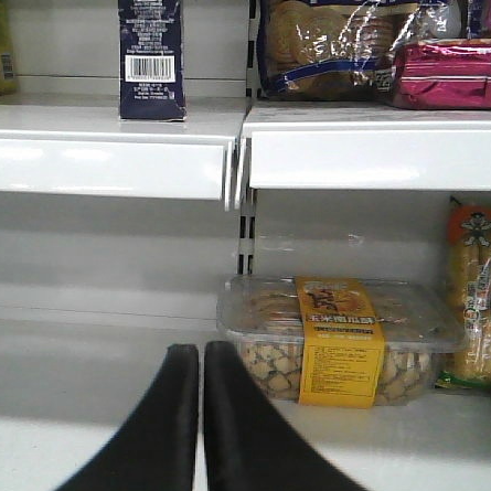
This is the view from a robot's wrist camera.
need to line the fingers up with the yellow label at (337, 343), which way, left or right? Should be right.
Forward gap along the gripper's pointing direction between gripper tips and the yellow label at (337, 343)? 13.5 in in the pointing direction.
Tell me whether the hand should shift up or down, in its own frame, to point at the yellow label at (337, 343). Go down.
